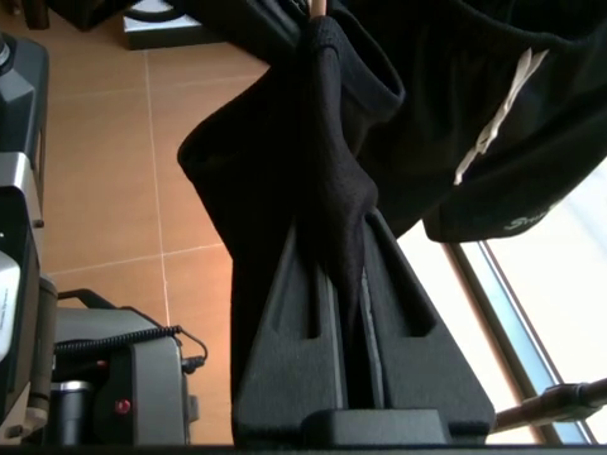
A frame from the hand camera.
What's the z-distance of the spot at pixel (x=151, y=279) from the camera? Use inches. 52.0 inches.
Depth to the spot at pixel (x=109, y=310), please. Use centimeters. Around 100.7 centimeters.
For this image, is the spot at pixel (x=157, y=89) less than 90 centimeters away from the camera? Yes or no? No.
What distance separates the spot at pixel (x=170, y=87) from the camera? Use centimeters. It's 180.1 centimeters away.
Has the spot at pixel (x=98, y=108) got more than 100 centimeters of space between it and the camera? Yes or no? Yes.
